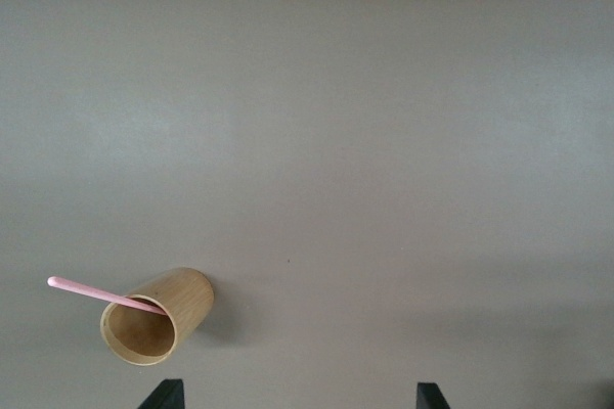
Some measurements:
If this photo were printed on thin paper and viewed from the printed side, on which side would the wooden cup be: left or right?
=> Left.
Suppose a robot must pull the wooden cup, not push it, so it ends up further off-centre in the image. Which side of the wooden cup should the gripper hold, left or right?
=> Left.
